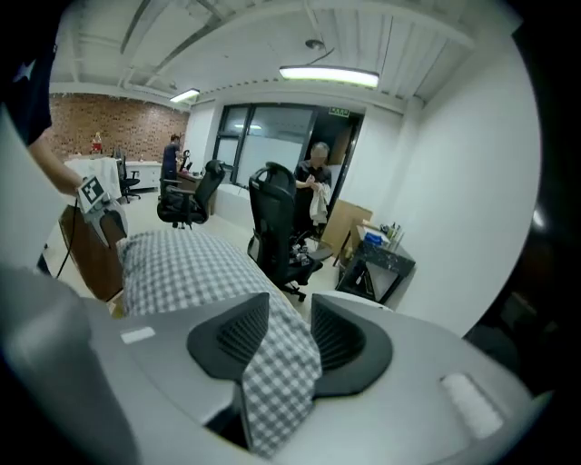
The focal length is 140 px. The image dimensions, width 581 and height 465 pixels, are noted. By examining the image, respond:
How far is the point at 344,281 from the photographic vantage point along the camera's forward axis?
111.7 centimetres

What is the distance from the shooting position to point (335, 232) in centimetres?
230.4

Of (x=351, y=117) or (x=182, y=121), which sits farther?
(x=182, y=121)

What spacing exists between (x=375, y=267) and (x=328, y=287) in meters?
0.659

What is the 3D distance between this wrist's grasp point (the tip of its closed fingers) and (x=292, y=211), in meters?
0.521

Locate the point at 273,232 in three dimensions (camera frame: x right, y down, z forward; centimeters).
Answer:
(-10.8, 3.1, 81.5)

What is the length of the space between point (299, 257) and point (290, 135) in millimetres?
2593

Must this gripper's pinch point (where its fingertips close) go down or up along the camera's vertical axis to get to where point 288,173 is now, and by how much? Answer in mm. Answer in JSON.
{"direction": "up", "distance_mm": 331}

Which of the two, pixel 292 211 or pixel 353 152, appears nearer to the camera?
pixel 292 211

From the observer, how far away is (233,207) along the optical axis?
2.444 metres

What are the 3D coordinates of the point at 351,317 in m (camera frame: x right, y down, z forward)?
(0.036, 0.054, 0.070)

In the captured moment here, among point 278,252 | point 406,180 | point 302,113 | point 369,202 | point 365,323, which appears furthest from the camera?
point 302,113

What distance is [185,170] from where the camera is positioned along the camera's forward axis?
221.6cm

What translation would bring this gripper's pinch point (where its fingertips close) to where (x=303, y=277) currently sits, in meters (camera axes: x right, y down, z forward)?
(0.095, 0.315, 0.868)

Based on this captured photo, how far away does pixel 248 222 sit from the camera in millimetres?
2408

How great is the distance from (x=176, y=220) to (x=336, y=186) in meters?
2.568

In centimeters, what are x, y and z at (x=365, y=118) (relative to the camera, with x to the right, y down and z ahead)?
(118.2, -175.5, 169.6)

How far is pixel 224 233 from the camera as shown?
82.48 inches

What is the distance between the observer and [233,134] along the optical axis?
289.8 cm

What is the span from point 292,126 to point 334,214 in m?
2.006

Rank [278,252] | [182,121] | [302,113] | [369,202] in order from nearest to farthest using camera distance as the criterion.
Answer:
1. [278,252]
2. [369,202]
3. [302,113]
4. [182,121]

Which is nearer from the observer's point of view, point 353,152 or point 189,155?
point 353,152

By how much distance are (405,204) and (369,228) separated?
52.5cm

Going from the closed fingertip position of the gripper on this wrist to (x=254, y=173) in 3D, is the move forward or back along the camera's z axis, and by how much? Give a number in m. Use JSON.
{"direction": "forward", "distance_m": 0.594}

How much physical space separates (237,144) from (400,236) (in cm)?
368.8

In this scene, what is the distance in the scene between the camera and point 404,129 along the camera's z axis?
1.377 m

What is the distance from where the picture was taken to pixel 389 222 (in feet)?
5.207
